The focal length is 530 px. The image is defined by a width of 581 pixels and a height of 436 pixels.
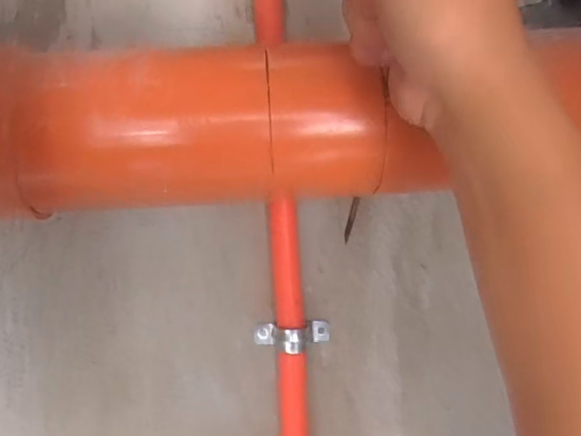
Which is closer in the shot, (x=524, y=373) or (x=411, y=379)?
(x=524, y=373)

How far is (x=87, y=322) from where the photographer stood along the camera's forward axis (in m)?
0.49

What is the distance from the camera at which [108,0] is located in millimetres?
486

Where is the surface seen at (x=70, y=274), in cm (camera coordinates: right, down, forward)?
(-21.0, 5.4, 49.5)

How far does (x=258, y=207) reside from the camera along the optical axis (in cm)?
49.6

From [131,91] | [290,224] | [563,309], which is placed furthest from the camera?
[290,224]

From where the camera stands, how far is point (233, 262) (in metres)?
0.50

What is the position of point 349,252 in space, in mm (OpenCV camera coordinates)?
(54, 32, 494)

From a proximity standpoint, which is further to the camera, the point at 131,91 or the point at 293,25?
the point at 293,25

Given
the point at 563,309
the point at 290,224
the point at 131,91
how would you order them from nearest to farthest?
the point at 563,309 → the point at 131,91 → the point at 290,224

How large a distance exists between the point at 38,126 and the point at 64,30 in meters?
0.23

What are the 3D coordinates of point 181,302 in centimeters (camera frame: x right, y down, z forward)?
(-10.4, 8.0, 50.0)

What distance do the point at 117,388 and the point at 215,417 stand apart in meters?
0.10

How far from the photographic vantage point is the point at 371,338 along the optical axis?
1.637 ft

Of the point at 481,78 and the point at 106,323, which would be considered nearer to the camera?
the point at 481,78

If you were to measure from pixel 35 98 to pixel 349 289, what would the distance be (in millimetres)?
313

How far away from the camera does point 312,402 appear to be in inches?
19.43

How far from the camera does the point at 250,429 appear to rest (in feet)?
1.67

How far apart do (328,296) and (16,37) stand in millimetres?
384

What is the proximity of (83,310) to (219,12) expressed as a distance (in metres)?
0.31

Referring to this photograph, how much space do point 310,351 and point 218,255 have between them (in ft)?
0.41

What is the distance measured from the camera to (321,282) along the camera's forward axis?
493 millimetres

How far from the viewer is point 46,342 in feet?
1.62
